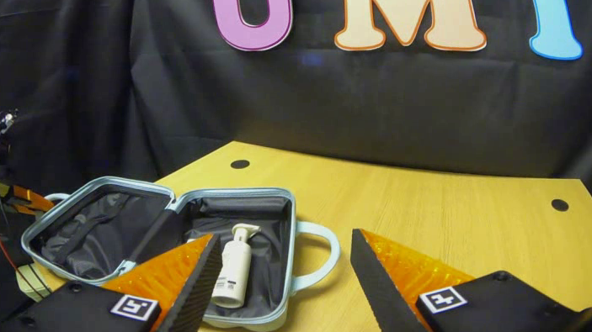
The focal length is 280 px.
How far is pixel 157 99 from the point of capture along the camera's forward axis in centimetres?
91.9

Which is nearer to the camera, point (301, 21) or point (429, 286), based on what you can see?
point (429, 286)

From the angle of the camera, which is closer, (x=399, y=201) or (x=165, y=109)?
(x=399, y=201)

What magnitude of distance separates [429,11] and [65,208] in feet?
3.104

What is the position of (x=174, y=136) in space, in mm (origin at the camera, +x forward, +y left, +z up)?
(1002, 484, 120)

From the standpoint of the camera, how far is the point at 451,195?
582 mm

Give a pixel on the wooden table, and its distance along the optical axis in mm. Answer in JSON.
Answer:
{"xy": [461, 230], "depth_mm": 468}

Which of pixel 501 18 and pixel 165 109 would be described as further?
pixel 165 109

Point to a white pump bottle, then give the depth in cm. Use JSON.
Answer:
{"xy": [233, 264], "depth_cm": 37.5}

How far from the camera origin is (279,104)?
762 mm

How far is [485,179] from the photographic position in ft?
2.005

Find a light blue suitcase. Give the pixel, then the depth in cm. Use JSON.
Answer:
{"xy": [164, 242], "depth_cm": 40.2}

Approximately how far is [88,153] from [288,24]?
86.6cm

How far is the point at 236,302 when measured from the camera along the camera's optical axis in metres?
0.319

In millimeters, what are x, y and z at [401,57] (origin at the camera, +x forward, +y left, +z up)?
(560, -255, 281)

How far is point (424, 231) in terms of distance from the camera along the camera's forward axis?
0.489m

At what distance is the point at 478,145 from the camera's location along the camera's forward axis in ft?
1.931

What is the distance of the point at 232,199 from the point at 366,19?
55.8cm

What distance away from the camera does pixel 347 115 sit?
0.698 meters

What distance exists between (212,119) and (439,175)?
2.479 feet
